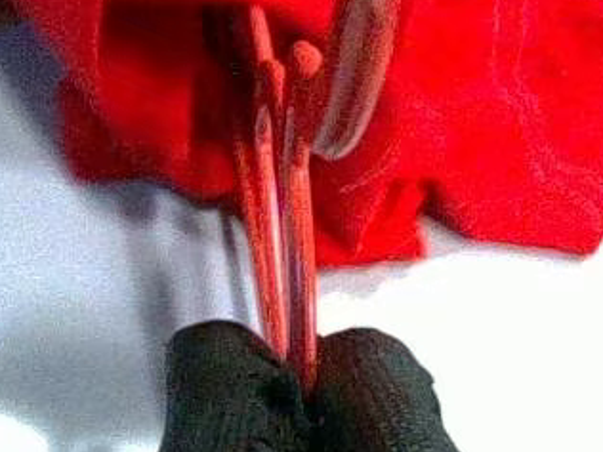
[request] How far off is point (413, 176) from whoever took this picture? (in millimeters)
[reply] 259 millimeters
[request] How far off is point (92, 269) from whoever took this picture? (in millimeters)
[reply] 168 millimeters
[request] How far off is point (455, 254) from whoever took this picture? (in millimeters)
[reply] 250 millimeters
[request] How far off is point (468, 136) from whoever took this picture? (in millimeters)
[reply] 299 millimeters
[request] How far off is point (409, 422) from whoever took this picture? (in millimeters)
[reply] 73 millimeters
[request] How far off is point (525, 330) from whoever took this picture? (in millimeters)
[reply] 241 millimeters
